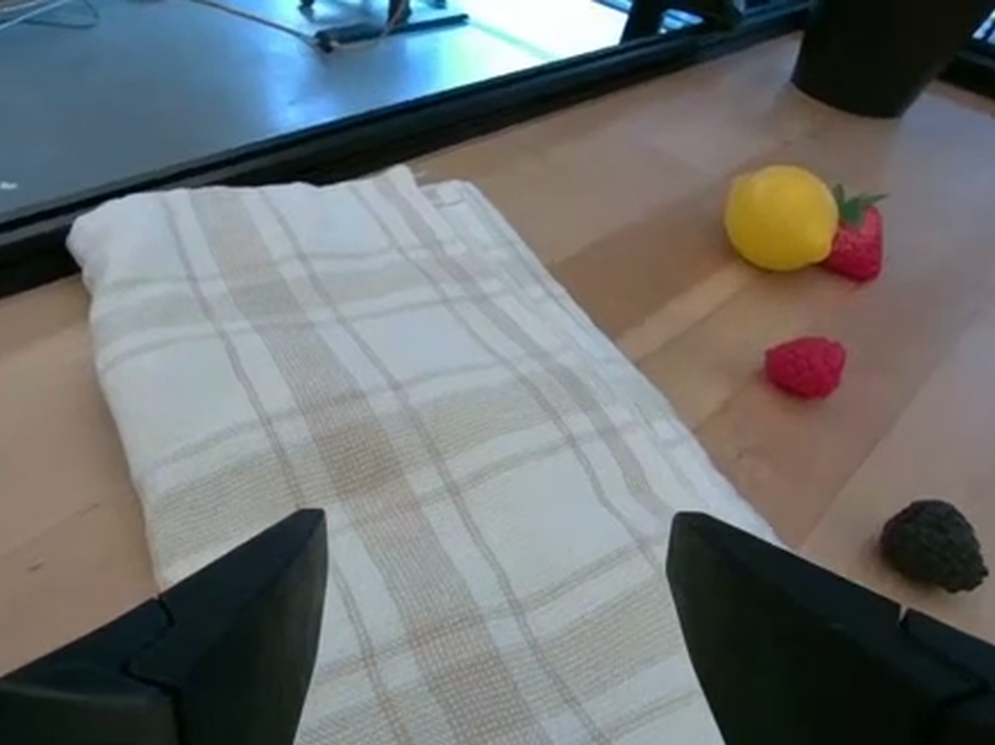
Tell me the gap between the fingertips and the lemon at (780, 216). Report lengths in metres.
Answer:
0.285
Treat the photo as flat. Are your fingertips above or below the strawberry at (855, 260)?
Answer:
below
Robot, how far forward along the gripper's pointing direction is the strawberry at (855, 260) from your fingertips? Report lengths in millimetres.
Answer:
248
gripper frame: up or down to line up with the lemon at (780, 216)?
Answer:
up
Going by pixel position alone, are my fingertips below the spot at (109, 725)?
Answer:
no
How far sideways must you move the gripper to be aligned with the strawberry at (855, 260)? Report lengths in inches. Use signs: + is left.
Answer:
-7.6
